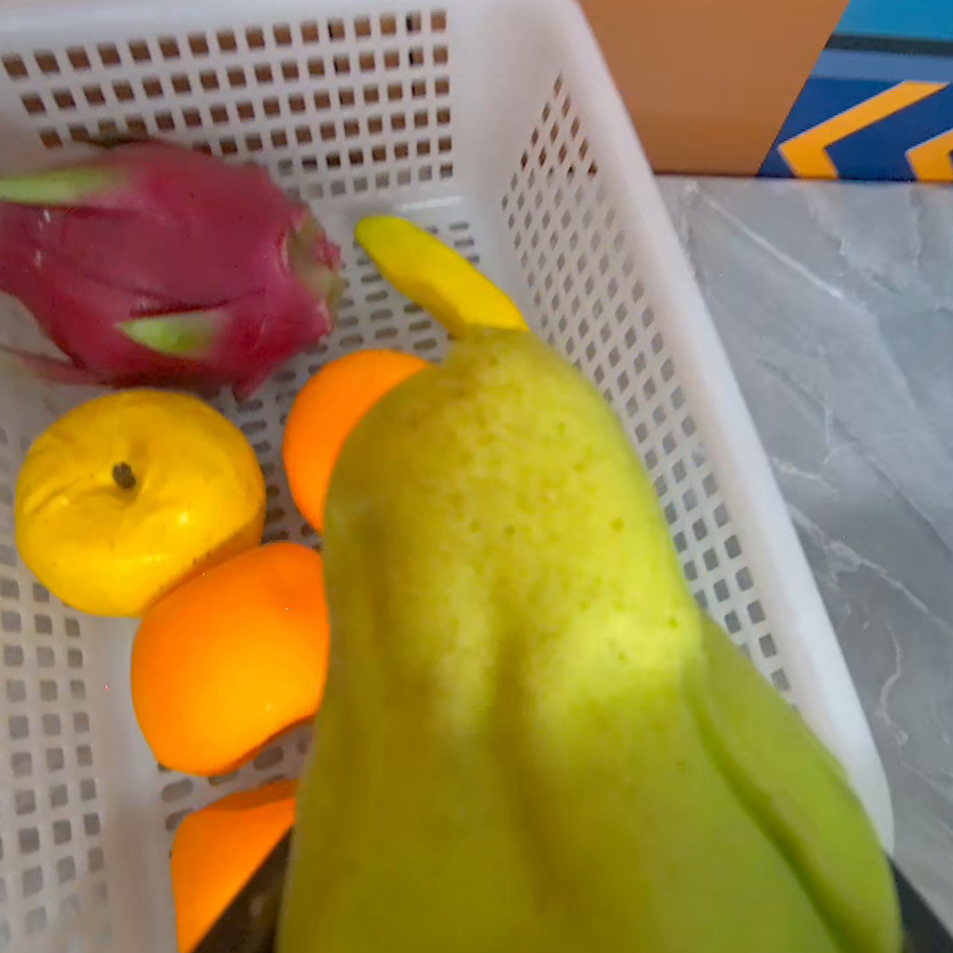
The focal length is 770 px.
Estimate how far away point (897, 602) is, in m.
0.359
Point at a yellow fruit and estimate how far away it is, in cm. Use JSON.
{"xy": [137, 501], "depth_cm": 24.6}
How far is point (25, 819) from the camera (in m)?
0.230
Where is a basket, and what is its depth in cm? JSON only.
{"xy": [410, 83], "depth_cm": 33.1}
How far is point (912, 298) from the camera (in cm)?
42.6
